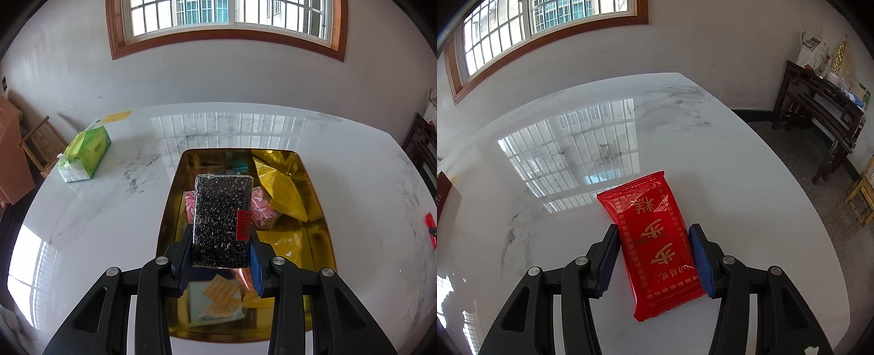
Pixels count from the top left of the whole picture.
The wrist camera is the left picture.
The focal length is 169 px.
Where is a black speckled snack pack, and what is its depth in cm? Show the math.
Location: (221, 218)
Edge pixels: (194, 219), (250, 222)
Span in the image = sqrt((250 - 194)**2 + (222 - 219)**2) = 56 px
Actual span ~ 3.3 cm
Depth = focal length * actual span / span in the image = 169 * 3.3 / 56 = 10.0 cm
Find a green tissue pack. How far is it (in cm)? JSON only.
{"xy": [86, 156], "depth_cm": 26.6}
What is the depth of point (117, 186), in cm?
26.7
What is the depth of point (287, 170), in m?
0.262
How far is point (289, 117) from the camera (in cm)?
42.6
